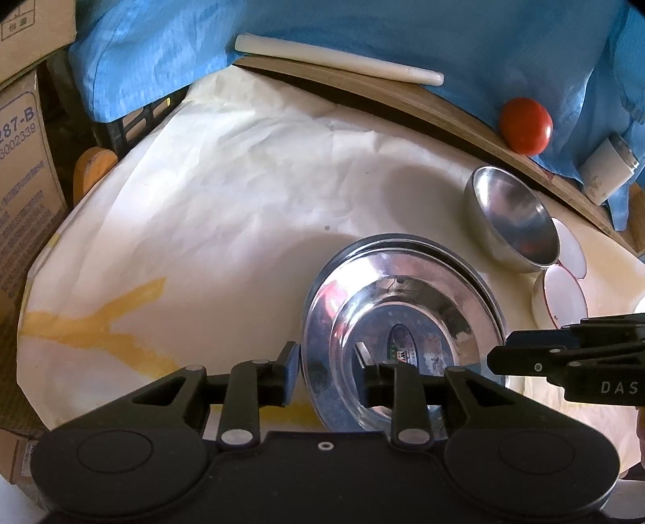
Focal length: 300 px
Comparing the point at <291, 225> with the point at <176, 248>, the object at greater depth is the point at <291, 225>.
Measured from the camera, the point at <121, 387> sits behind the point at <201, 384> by 5.6 cm.
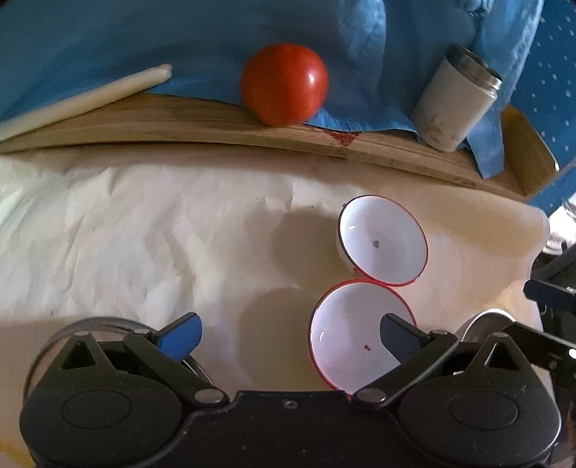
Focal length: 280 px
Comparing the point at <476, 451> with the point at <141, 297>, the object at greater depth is the point at <141, 297>.
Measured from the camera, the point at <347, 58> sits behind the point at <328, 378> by 4.0 cm.
